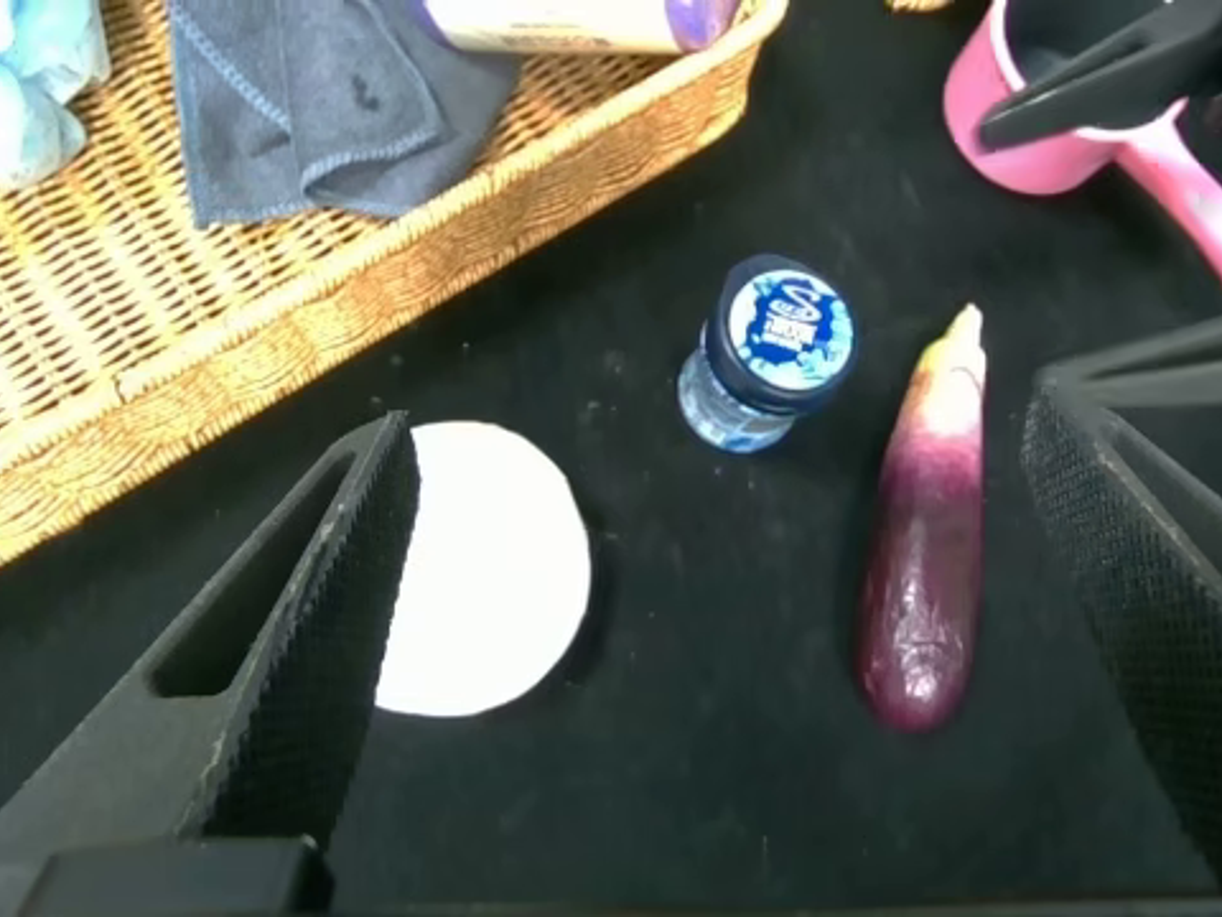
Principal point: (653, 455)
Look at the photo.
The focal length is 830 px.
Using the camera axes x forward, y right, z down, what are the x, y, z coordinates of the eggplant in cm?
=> [28.6, 9.3, 4.6]
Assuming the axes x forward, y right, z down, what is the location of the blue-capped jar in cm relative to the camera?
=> [25.5, 3.5, -2.8]
